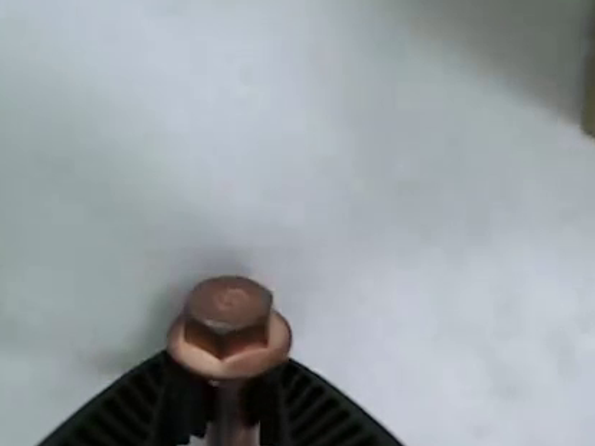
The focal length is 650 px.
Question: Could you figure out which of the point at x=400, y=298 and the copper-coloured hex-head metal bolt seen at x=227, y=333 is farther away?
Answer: point at x=400, y=298

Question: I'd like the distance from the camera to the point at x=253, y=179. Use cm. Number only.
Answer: 13.2

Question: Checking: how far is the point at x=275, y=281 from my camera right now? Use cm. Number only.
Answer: 14.2

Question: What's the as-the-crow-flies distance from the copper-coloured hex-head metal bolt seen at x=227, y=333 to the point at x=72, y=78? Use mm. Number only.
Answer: 56

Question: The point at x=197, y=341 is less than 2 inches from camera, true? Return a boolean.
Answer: false

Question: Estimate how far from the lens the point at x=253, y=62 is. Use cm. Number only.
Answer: 12.3

